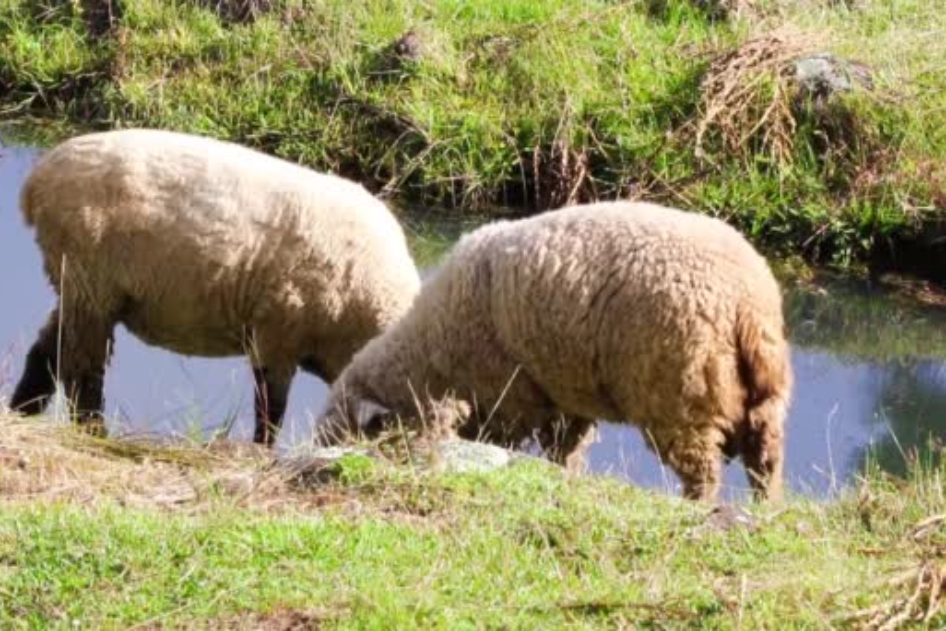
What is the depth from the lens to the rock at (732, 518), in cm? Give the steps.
Edge pixels: (706, 519), (754, 517)
Actual size across the view ≈ 14.9 cm
Size in the image = √((754 - 706)² + (519 - 517)²) = 48 px
Focal length ≈ 3920 px
Distance from the camera = focal length × actual size / size in the image = 3920 × 14.9 / 48 = 1216.8 cm
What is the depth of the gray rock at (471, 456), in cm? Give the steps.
Edge pixels: (439, 456), (512, 456)
Actual size across the view ≈ 25.4 cm
Size in the image = 512 - 439 = 73 px
Distance from the camera = focal length × actual size / size in the image = 3920 × 25.4 / 73 = 1363.9 cm
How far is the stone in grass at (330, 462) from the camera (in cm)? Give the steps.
Edge pixels: (277, 461), (371, 457)
Actual size across the view ≈ 31.4 cm
Size in the image = √((371 - 277)² + (461 - 457)²) = 94 px
Distance from the camera = focal length × actual size / size in the image = 3920 × 31.4 / 94 = 1309.4 cm
